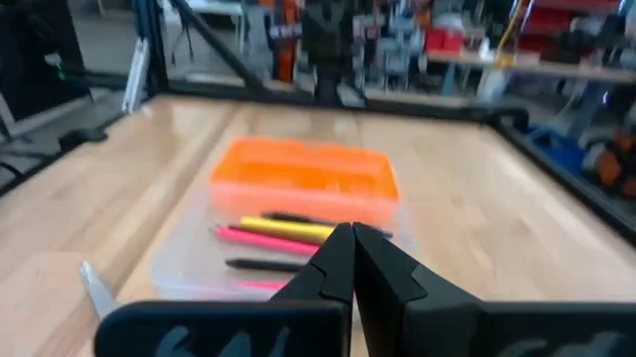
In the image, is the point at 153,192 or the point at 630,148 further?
the point at 630,148

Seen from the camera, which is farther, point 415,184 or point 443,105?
point 443,105

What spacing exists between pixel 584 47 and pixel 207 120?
338.7cm

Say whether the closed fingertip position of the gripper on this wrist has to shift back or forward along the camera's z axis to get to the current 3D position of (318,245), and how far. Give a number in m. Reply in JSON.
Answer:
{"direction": "forward", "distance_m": 0.206}

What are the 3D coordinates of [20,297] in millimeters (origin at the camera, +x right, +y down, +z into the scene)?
(-233, 92, 248)

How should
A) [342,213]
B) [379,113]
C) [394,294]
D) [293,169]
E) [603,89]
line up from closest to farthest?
1. [394,294]
2. [342,213]
3. [293,169]
4. [379,113]
5. [603,89]

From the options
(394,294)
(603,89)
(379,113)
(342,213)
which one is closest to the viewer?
(394,294)

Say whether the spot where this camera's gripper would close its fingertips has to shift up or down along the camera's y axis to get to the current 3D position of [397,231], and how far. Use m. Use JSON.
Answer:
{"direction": "down", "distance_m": 0.040}

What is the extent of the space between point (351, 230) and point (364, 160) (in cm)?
36.1

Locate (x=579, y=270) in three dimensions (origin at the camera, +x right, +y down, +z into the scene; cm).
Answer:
(27.0, 9.4, 32.8)

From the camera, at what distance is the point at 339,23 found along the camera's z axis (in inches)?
18.66

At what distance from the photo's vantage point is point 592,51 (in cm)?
278.4

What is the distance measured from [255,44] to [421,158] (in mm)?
2510

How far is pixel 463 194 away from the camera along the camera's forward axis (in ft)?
1.434

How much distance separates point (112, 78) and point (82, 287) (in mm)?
564

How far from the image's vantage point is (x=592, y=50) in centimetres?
276.9

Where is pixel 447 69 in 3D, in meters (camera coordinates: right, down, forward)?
(0.958, -0.821, 2.384)

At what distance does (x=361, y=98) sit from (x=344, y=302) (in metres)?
0.686

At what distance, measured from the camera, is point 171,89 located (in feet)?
2.224

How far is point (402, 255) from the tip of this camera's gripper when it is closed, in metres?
0.032

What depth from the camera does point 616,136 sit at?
2133 mm

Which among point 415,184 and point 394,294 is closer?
point 394,294

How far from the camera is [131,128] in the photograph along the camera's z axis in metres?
0.523

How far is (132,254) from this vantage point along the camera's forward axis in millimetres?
295

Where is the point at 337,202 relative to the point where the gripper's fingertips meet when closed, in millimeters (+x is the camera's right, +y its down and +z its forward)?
(9, 7, 238)

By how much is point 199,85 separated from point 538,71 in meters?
2.283

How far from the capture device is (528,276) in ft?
1.034
